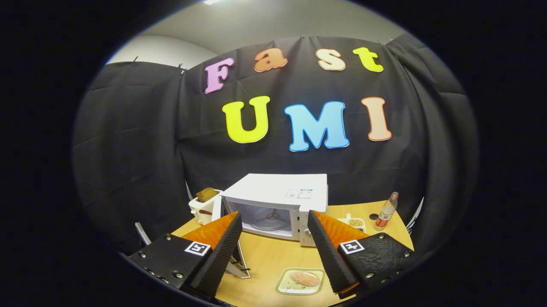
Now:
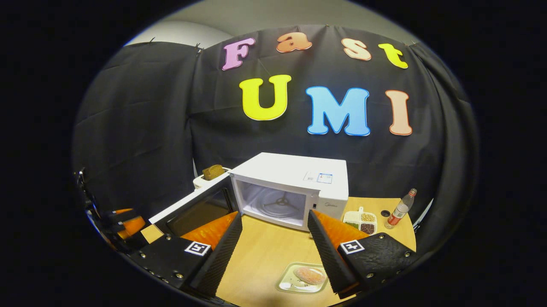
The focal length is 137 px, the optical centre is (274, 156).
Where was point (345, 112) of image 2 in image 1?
[323, 127]
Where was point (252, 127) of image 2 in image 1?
[238, 149]
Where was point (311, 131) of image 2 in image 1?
[293, 149]
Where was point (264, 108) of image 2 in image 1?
[247, 131]
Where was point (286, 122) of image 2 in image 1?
[269, 142]
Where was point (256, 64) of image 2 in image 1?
[236, 86]
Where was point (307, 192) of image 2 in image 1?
[290, 208]
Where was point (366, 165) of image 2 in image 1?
[350, 174]
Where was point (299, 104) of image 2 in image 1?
[279, 123]
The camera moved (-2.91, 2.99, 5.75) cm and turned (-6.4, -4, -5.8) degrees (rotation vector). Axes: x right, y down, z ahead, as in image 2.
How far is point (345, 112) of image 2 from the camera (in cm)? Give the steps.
In image 1: (323, 127)
Lens distortion: too large to triangulate
Estimated depth ≈ 61.7 cm
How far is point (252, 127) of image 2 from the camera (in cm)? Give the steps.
In image 1: (238, 149)
Lens distortion: small
Without the rotation = (238, 149) rotated by (6.4, 4, 5.8) degrees = (249, 131)
Shift in y = 131 - 127 = 4 px, too small to triangulate
Estimated depth ≈ 80.0 cm
